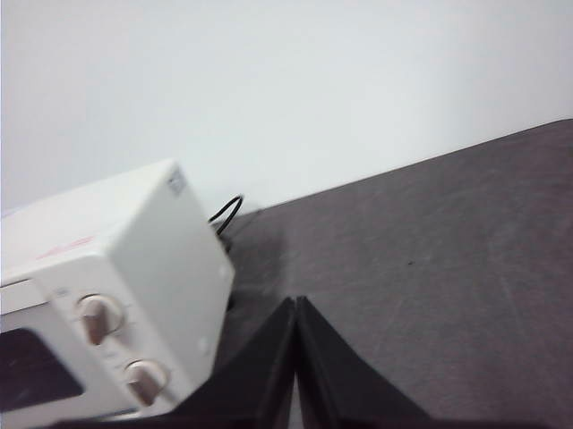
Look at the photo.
camera to the point at <346, 363> distance pls
(Unit: mm) Number only.
82
distance from camera to the point at <219, 303> (mm)? Number only.
468
how far between the point at <238, 84> and the point at <346, 363>
(Unit: mm) Number only.
641
which is deeper the point at <9, 261> or the point at <20, 169>
point at <20, 169>
